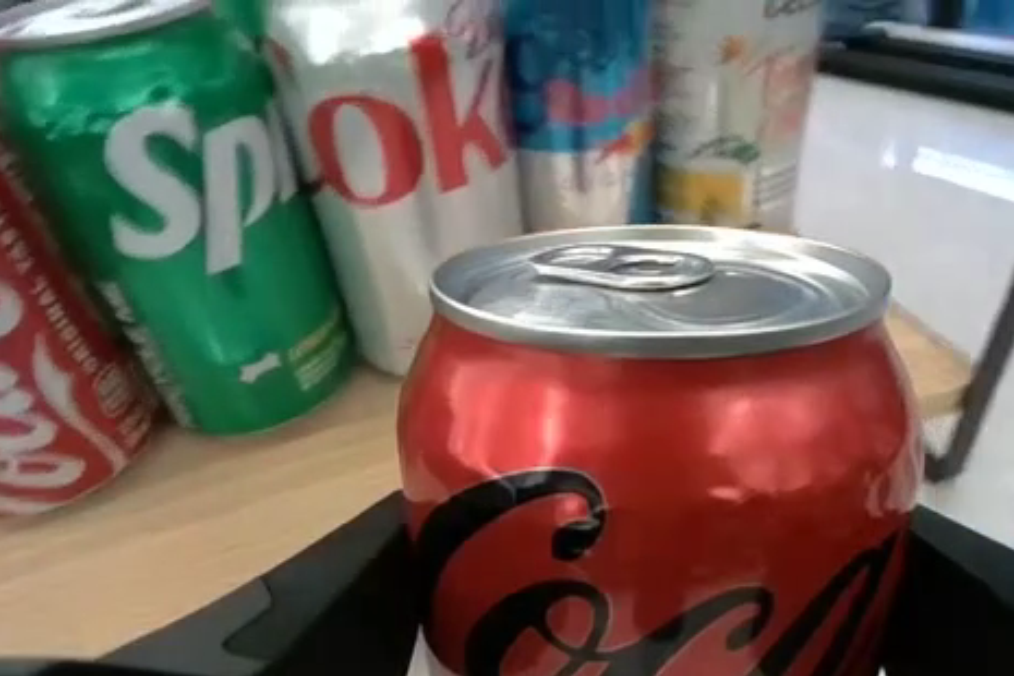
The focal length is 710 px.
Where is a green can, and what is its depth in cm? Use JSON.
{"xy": [138, 116], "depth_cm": 16.1}
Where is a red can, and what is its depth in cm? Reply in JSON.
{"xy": [661, 448], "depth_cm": 6.4}
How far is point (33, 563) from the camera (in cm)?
19.9
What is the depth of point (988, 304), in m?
0.33
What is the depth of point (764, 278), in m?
0.08
